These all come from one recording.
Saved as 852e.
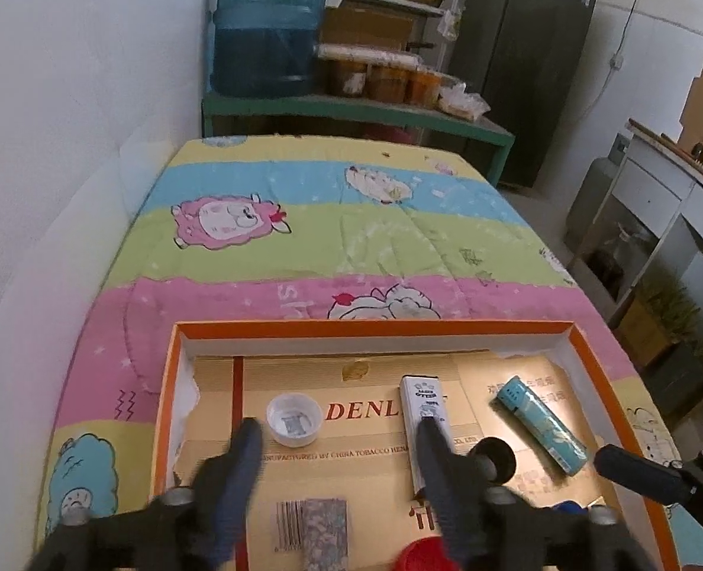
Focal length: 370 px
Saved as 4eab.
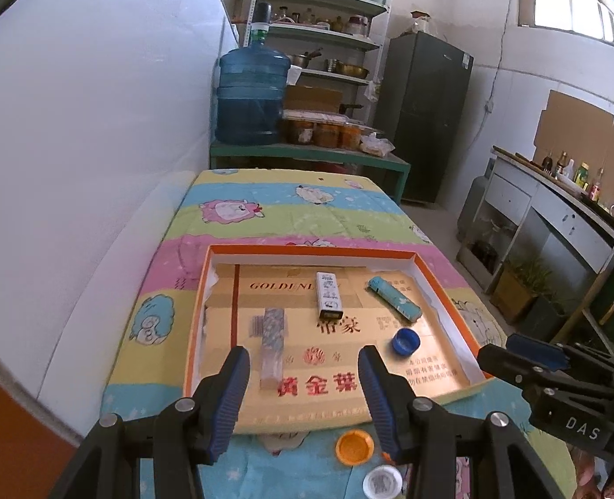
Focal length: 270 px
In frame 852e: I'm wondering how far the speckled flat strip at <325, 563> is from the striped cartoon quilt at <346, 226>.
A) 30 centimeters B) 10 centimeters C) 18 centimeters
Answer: A
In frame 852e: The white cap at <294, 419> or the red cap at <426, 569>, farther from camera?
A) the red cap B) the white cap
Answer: B
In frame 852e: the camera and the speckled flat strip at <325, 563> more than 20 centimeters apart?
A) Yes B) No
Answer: B
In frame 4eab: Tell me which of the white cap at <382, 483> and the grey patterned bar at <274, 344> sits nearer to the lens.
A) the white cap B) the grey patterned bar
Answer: A
